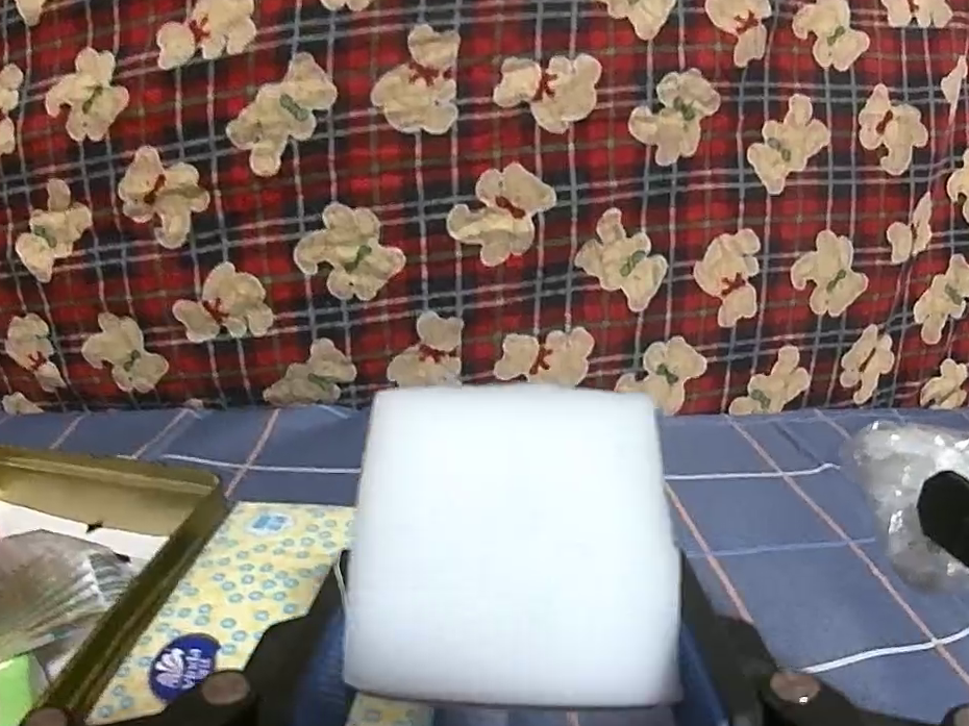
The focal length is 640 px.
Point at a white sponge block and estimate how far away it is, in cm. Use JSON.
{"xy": [514, 562], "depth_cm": 9.9}
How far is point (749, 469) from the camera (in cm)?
41.5
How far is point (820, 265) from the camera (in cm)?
47.8
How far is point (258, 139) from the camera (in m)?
0.381
